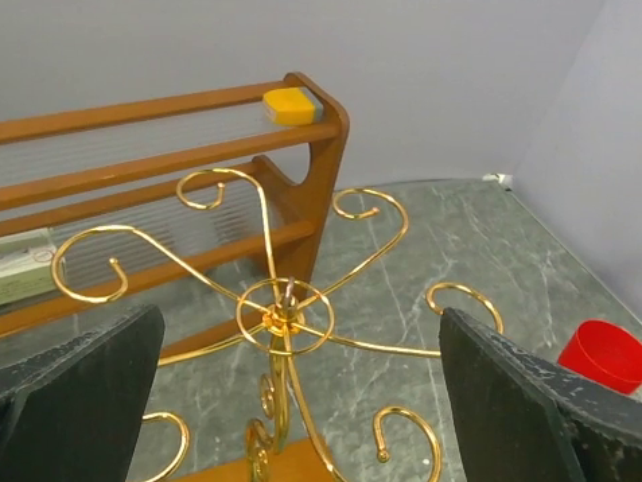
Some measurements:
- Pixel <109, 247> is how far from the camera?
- 56.5 centimetres
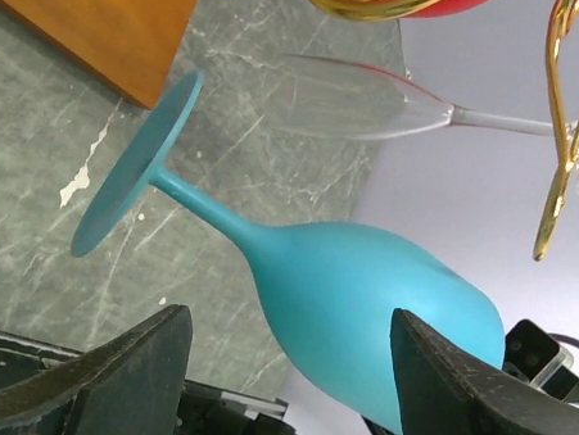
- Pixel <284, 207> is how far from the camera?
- 72.6 centimetres
